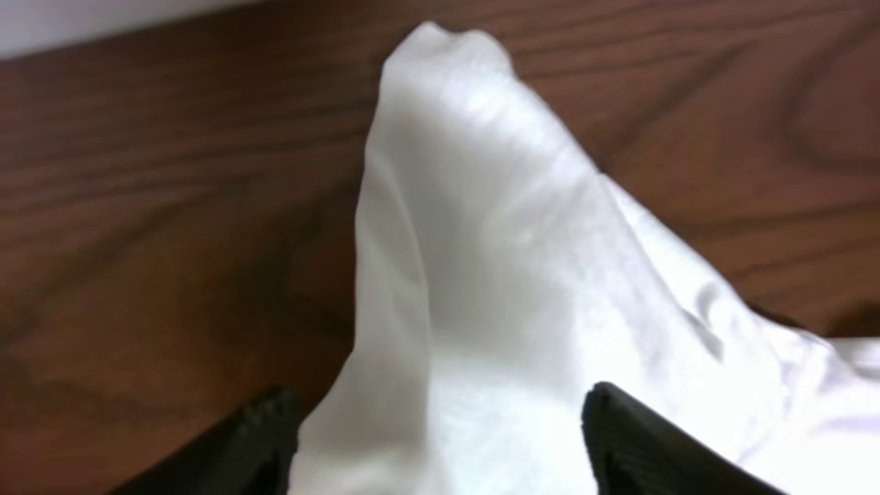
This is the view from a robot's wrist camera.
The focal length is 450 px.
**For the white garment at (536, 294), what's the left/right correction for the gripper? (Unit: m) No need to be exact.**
Maybe 0.03 m to the right.

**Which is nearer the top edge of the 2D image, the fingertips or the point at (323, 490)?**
The fingertips are nearer the top of the 2D image than the point at (323, 490).

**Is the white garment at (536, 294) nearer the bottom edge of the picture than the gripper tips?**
No.

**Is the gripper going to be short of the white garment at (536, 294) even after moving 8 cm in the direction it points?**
no

